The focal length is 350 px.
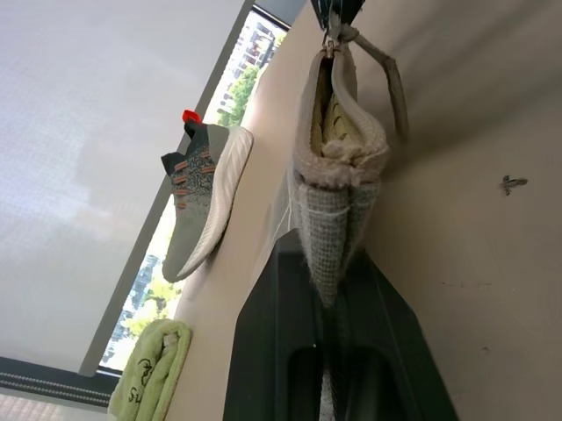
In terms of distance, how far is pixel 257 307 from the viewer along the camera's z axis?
0.065 m

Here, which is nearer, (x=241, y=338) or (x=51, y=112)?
(x=241, y=338)

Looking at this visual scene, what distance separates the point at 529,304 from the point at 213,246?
0.379 m

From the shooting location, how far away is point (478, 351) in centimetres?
9.0

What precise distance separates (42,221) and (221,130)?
1.351 ft

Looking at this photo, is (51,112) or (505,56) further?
(51,112)

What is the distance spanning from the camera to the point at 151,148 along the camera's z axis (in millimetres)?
728

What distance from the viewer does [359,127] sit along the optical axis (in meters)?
0.071

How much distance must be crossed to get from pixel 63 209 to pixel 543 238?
749mm

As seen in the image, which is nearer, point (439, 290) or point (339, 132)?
point (339, 132)

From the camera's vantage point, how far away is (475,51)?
13.7 centimetres

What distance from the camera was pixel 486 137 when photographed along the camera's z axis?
116mm

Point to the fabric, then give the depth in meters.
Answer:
[327, 230], 0.062 meters

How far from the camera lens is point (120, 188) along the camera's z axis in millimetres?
702

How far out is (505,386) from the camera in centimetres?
8.1

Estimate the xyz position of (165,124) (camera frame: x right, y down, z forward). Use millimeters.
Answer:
(-245, -193, 741)

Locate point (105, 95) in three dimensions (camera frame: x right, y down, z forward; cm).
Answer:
(-35.1, -24.1, 69.3)

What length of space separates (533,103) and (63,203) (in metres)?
0.744
